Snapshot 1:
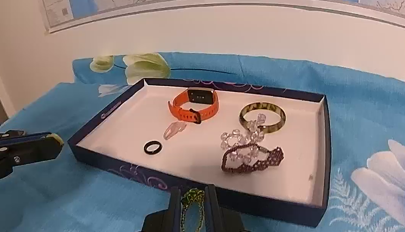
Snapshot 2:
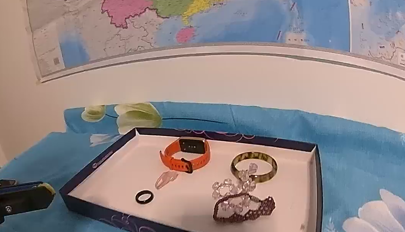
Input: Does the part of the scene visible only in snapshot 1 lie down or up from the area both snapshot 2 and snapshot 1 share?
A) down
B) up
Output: A)
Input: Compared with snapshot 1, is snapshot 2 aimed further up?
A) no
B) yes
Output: B)
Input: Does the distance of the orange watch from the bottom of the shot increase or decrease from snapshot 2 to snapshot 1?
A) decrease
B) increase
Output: B)
